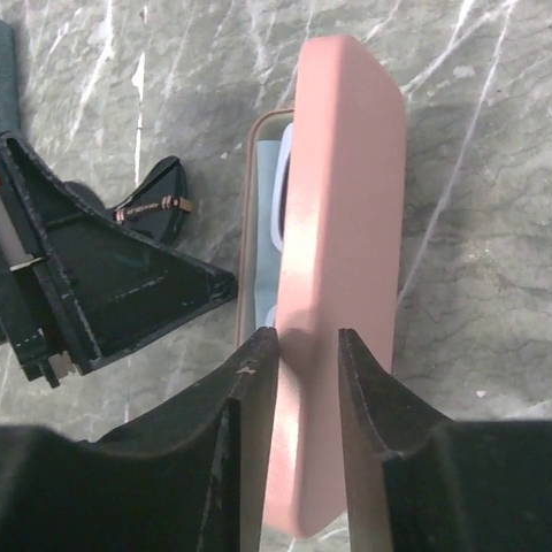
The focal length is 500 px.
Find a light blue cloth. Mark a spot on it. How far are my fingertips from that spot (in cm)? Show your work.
Where the fingertips would meet: at (304, 336), depth ≈ 14.9 cm
Light blue cloth: at (266, 270), depth ≈ 25.2 cm
Forward = object depth − fingertip depth = 25.2 − 14.9 = 10.3 cm
Right of the fingertips ≈ -2.3 cm
Down from the fingertips ≈ -2.0 cm
Total distance = √(forward² + right² + down²) = √(10.3² + (-2.3)² + (-2.0)²) = 10.7 cm
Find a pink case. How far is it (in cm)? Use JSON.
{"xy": [344, 200], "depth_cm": 15.8}
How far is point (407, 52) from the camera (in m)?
0.226
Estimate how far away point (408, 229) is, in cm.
22.3
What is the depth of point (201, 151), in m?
0.283
